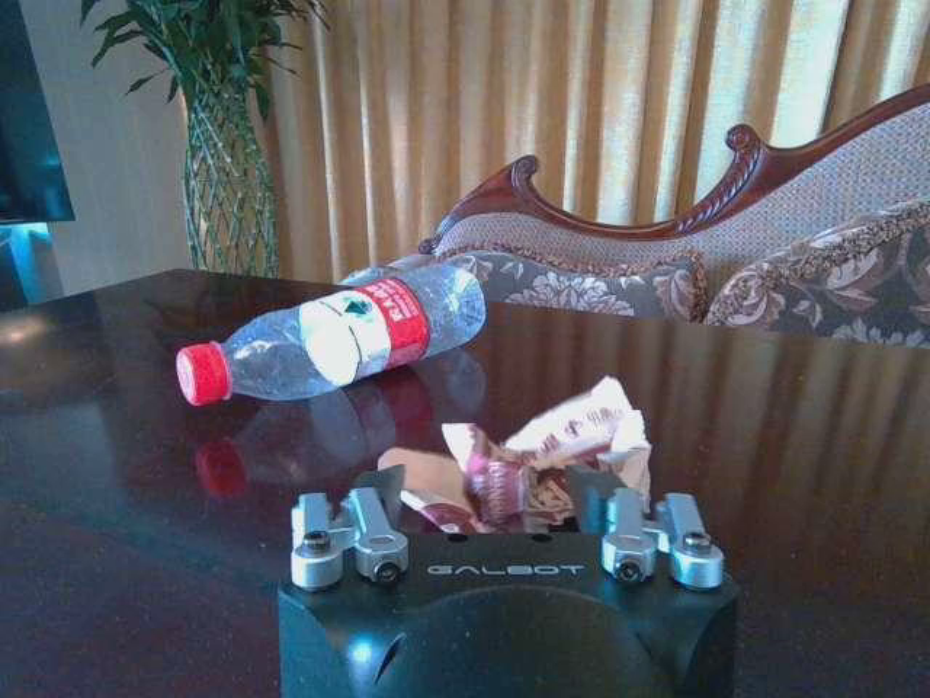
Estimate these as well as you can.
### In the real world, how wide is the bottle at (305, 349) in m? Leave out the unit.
0.055

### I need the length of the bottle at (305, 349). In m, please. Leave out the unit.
0.206

